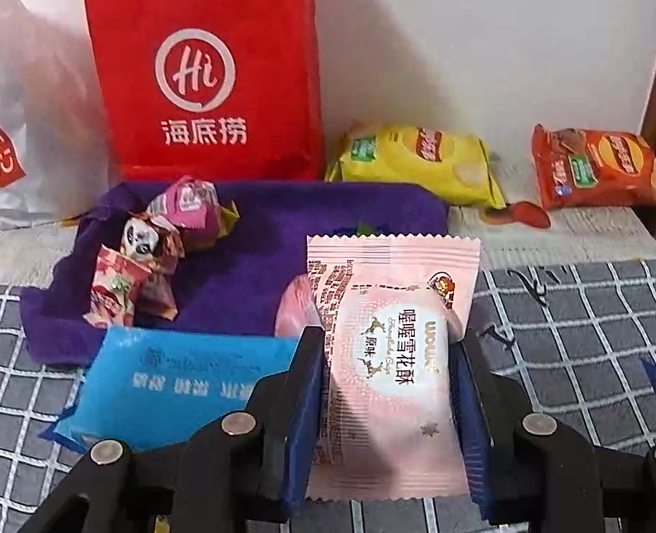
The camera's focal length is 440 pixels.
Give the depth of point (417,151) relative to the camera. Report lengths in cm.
46.0 centimetres.
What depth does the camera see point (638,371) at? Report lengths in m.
0.278 metres.
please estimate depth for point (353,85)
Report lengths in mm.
495 millimetres.
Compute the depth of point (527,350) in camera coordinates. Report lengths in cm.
30.5 centimetres.
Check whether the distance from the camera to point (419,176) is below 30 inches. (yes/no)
Yes.
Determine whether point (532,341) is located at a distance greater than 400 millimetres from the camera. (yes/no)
No.
